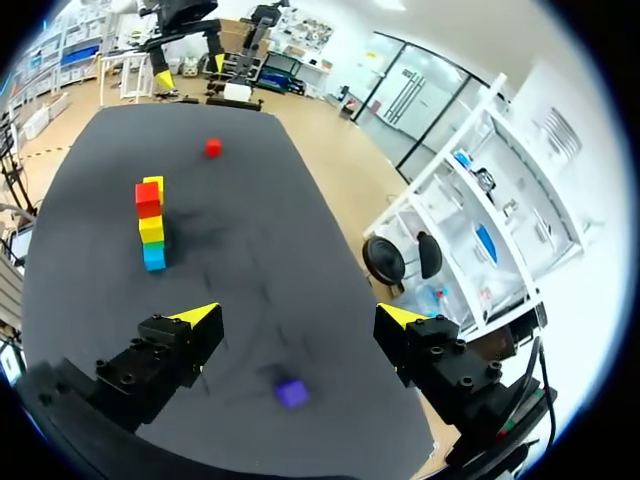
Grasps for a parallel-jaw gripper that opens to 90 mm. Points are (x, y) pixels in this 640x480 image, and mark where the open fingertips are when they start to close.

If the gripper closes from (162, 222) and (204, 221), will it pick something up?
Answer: No

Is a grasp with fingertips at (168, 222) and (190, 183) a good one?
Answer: No

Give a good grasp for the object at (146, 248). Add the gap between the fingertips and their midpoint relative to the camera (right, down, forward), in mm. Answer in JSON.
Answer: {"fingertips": [[130, 218], [170, 215]], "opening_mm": 54, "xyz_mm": [-186, -20, 202]}

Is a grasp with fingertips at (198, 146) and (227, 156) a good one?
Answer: Yes

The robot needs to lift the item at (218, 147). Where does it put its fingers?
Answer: [[202, 151], [222, 150]]

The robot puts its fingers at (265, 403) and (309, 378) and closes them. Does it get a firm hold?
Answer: Yes

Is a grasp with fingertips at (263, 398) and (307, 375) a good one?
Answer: Yes

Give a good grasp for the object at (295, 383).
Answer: [[272, 400], [303, 383]]

